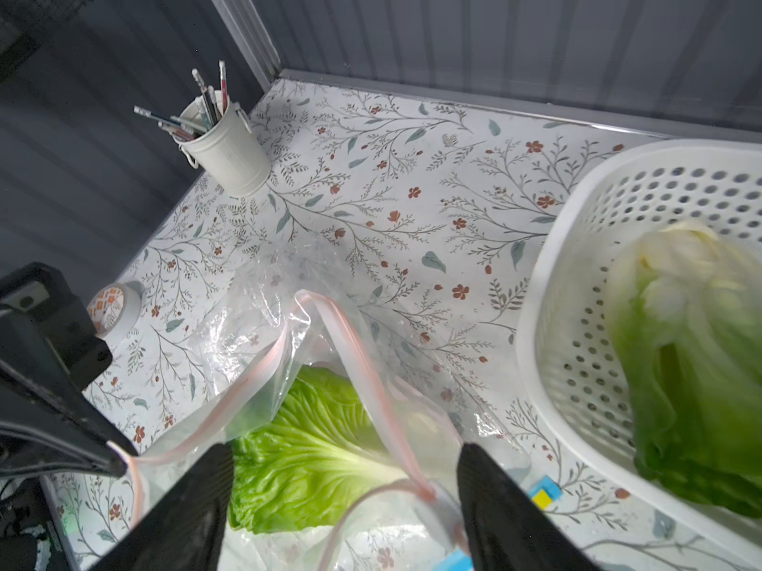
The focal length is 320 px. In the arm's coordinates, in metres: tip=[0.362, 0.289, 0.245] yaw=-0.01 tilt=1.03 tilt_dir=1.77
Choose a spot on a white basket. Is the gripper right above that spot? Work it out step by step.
White basket: pixel (543, 296)
Spot straight below the gripper: (433, 475)
Gap right in the picture ≈ 0.101 m
Gap up in the picture ≈ 0.105 m
Picture right, in the arm's axes = (cos(yaw), sin(yaw)) = (cos(-0.01), sin(-0.01)) = (1.000, -0.010)
Picture up, in the arm's axes = (-sin(yaw), cos(yaw)) = (0.010, 1.000)
Move = gap right × picture right + gap up × picture up = 0.101 × (1.000, -0.010) + 0.105 × (0.010, 1.000) = (0.102, 0.104) m
Goal = tip + move = (0.362, 0.289) + (0.102, 0.104) = (0.464, 0.393) m
Distance to move = √(0.102² + 0.104²) = 0.146 m
Lined up (within 0.02 m)? 0.146 ≥ 0.02, so no
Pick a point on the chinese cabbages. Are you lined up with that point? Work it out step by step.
Chinese cabbages: pixel (315, 444)
Spot straight below the gripper: (433, 475)
Gap right in the picture ≈ -0.068 m
Gap up in the picture ≈ 0.016 m
Picture right, in the arm's axes = (cos(yaw), sin(yaw)) = (cos(-0.01), sin(-0.01)) = (1.000, -0.010)
Picture up, in the arm's axes = (-sin(yaw), cos(yaw)) = (0.010, 1.000)
Move = gap right × picture right + gap up × picture up = -0.068 × (1.000, -0.010) + 0.016 × (0.010, 1.000) = (-0.068, 0.017) m
Goal = tip + move = (0.362, 0.289) + (-0.068, 0.017) = (0.294, 0.306) m
Distance to move = √((-0.068)² + 0.017²) = 0.070 m
Lined up (within 0.02 m)? 0.070 ≥ 0.02, so no
